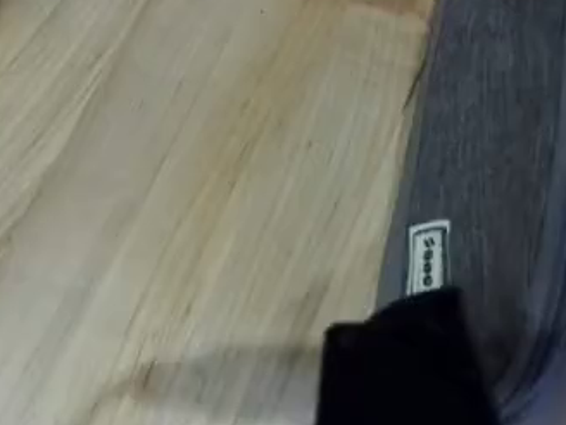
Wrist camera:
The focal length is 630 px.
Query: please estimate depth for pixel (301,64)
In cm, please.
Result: 30.7
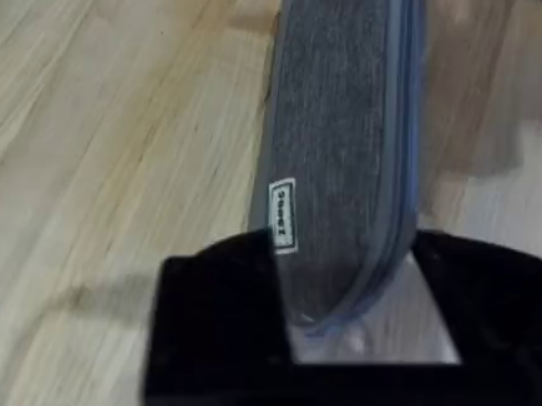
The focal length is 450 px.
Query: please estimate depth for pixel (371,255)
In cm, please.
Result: 18.5
